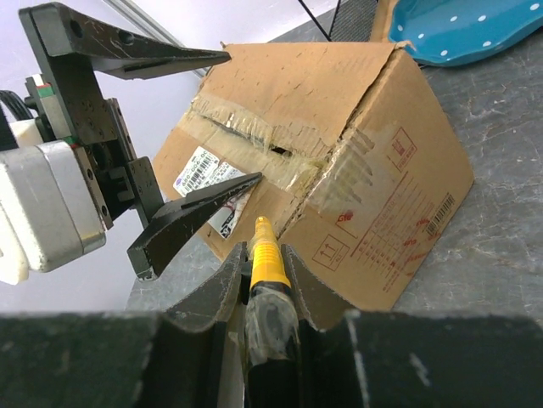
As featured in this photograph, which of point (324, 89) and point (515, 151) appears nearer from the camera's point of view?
point (324, 89)

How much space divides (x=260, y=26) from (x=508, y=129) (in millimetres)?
589

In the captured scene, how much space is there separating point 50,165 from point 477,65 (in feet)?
1.404

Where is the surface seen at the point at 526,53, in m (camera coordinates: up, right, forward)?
(0.157, 0.267, 0.341)

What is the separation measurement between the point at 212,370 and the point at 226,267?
6.0 cm

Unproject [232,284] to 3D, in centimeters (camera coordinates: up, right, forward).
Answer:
(-2.3, -1.1, 9.7)

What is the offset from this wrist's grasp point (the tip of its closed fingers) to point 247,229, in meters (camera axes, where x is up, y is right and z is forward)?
(0.003, -0.014, 0.086)

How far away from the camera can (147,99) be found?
0.824 m

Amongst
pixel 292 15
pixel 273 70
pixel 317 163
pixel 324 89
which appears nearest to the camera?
pixel 317 163

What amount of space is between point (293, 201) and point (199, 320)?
0.153 m

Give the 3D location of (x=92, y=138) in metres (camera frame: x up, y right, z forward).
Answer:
(0.036, -0.095, 0.176)

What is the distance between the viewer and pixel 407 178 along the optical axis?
256 millimetres

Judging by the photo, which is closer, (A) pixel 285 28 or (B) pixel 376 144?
(B) pixel 376 144

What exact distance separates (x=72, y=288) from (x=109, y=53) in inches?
26.53

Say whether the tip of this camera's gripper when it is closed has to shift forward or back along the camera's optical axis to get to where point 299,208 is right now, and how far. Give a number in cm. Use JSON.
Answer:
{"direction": "forward", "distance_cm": 6.5}

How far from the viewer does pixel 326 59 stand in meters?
0.252

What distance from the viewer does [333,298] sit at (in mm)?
86

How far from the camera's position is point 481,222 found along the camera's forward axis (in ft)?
1.009

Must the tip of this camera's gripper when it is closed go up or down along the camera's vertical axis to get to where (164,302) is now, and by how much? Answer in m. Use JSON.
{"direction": "down", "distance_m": 0.159}

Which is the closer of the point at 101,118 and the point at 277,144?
the point at 101,118

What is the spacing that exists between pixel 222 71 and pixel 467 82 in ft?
0.915

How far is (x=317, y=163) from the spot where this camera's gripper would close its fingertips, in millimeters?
90

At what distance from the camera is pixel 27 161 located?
0.484ft

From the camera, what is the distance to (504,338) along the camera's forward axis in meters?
0.033

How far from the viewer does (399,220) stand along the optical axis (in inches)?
10.76

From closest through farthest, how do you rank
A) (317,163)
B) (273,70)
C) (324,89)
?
1. (317,163)
2. (324,89)
3. (273,70)

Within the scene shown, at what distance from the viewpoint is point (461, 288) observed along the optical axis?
0.297m
